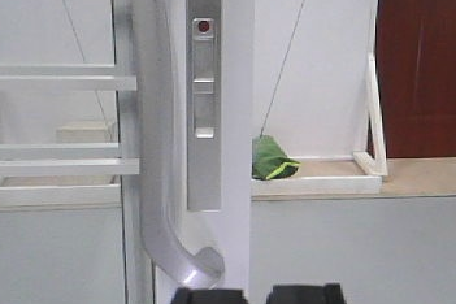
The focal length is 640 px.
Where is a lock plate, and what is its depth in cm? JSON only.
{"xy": [203, 68], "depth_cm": 48.5}
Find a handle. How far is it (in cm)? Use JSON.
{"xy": [151, 78], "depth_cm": 46.9}
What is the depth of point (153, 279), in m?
0.527
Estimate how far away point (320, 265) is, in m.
2.257
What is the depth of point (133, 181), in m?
0.502
